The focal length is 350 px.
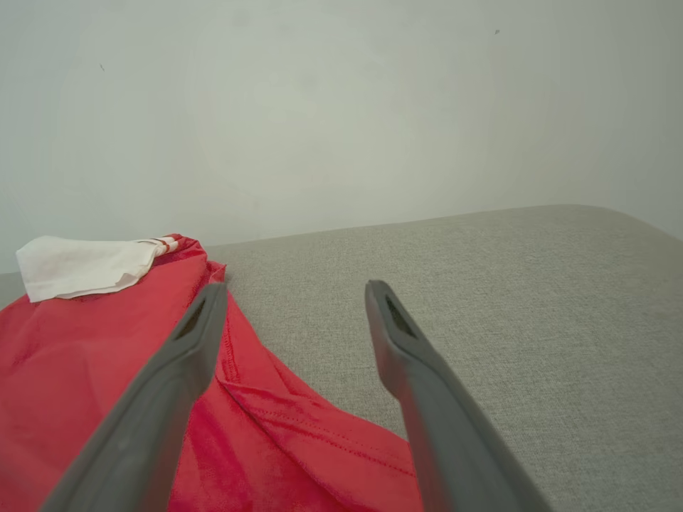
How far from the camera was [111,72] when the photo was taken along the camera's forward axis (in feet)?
1.682

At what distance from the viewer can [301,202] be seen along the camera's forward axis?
1.968ft

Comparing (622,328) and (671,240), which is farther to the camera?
(671,240)

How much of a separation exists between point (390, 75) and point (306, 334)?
42.4 centimetres

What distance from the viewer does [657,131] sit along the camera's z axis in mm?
560

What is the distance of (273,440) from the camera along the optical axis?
0.175m

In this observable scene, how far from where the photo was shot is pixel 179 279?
0.299 metres

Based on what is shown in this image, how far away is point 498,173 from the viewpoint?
1.926ft

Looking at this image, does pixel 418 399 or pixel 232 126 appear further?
pixel 232 126

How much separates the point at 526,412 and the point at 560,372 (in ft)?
0.132

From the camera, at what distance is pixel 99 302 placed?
0.949 feet

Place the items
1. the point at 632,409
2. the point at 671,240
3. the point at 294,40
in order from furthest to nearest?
the point at 294,40 > the point at 671,240 > the point at 632,409

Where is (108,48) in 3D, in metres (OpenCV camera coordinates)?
(-0.343, -0.309, 0.500)

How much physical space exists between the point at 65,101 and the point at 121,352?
51.8 cm

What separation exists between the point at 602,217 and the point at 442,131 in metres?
0.245

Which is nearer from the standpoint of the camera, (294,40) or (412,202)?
(294,40)

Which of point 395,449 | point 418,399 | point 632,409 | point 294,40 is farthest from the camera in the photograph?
point 294,40

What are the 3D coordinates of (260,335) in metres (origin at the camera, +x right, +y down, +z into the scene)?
(-0.064, 0.063, 0.268)

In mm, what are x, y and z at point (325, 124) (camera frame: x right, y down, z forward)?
(-25, -201, 551)

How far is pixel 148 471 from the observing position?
0.056 metres

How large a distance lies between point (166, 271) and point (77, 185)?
1.397ft

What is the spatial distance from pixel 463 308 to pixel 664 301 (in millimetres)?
145

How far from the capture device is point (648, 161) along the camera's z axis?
0.578 m
